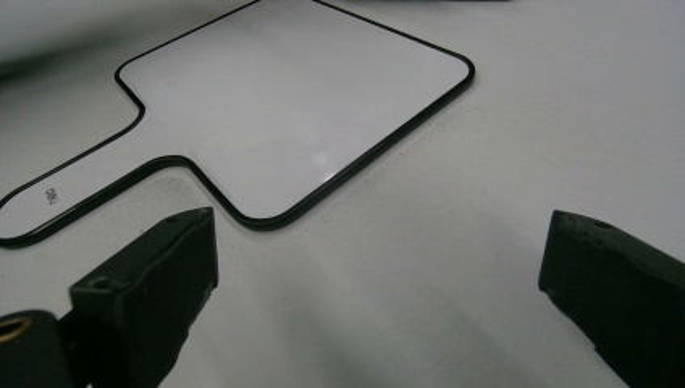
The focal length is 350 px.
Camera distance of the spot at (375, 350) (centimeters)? Around 12.1 centimeters.
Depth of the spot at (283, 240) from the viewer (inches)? Close to 6.0 inches.
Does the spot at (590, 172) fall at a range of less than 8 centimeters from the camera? no
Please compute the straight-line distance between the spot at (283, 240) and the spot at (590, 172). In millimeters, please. Somewhere around 138 millimeters.
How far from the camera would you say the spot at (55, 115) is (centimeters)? The spot at (55, 115) sits about 23.6 centimeters away.
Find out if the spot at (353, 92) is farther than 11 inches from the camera no
